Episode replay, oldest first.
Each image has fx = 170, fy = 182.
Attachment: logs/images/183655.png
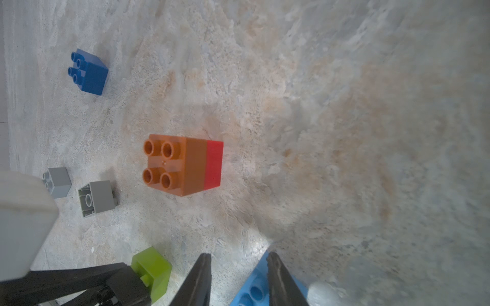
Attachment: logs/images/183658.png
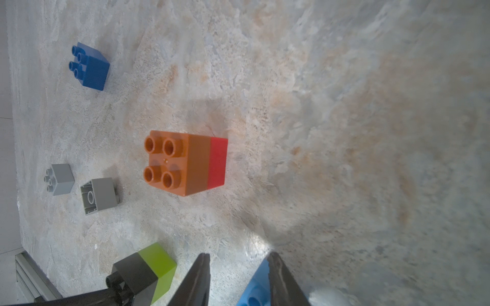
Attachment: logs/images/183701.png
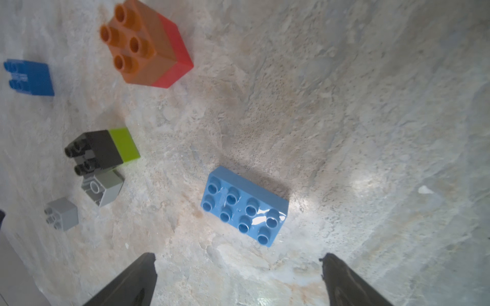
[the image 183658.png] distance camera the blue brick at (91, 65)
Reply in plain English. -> The camera is 18.7 cm from the blue brick at (91, 65).
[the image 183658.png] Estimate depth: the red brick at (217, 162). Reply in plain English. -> Depth: 11.6 cm.
